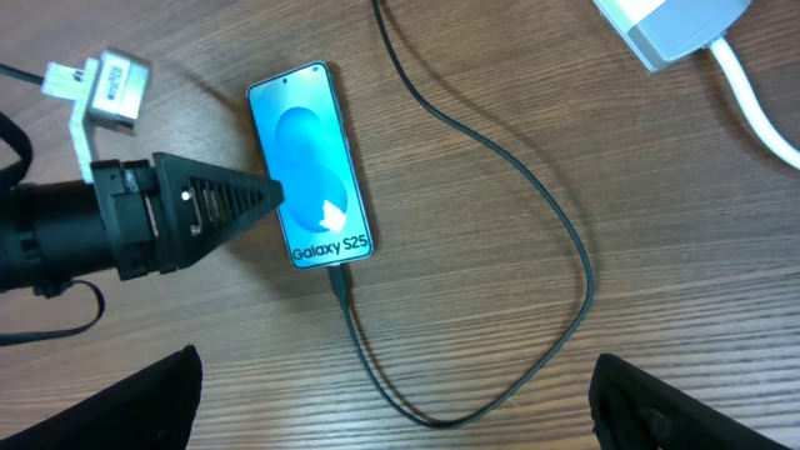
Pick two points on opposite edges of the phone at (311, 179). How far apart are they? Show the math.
True span ≈ 14.6 cm
Endpoints: (285, 73), (333, 264)
Span in the image = √((333 - 285)² + (264 - 73)²) = 197 px
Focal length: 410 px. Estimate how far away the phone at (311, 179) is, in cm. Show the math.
Distance = focal length · true span / span in the image = 410 · 14.6 / 197 = 30.4 cm
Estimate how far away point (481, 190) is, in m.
0.284
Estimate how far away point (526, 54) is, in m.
0.265
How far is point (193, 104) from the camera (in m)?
0.329
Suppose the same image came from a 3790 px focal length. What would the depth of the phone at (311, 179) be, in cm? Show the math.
Distance = focal length · true span / span in the image = 3790 · 14.6 / 197 = 280.9 cm
